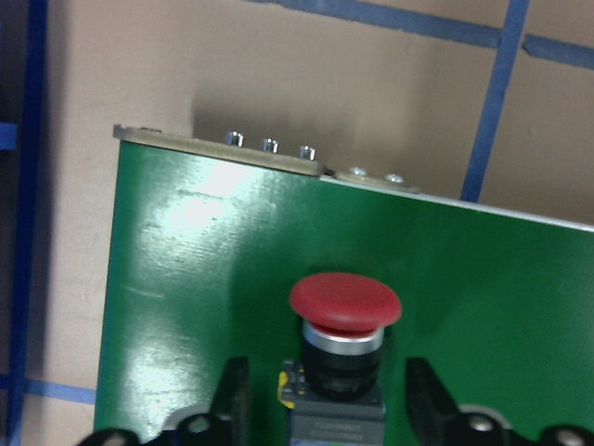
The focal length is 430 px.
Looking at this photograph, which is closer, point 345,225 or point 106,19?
point 345,225

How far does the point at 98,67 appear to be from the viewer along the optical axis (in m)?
0.225

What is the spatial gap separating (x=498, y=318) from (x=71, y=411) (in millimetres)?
250

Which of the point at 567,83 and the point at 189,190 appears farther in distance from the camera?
the point at 567,83

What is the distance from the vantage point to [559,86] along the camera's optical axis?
223 mm

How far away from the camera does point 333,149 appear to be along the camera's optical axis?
231 mm

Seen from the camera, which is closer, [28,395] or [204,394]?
[204,394]

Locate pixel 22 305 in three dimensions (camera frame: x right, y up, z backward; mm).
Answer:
(-162, -47, -251)

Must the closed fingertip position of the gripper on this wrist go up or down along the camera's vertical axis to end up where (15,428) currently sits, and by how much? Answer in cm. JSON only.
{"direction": "down", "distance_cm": 6.9}

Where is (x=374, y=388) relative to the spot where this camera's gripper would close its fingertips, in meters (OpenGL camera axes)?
(0.015, -0.003, 0.003)

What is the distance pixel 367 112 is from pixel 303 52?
0.149 ft

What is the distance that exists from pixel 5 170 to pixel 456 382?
0.253 m

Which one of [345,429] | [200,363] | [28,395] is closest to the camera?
[345,429]

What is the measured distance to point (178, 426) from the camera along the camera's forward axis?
111 millimetres

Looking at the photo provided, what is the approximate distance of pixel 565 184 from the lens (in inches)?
9.16

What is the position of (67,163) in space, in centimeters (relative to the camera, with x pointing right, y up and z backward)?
(-12.7, 3.3, -23.5)

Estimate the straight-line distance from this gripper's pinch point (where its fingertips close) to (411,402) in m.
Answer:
0.030

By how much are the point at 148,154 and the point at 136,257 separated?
0.041 m

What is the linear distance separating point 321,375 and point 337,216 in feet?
0.193

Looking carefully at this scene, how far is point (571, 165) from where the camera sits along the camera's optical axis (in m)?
0.231

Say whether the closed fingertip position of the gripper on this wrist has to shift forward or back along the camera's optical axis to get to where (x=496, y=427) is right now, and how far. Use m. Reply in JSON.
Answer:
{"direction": "back", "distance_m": 0.052}

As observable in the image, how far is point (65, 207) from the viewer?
23.9cm

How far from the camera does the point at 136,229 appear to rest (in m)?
0.168

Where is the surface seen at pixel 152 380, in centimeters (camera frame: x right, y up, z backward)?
(-6.2, -6.6, -18.2)

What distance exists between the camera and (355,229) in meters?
0.168

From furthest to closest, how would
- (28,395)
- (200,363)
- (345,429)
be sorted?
(28,395)
(200,363)
(345,429)

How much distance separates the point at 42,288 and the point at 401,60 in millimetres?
237
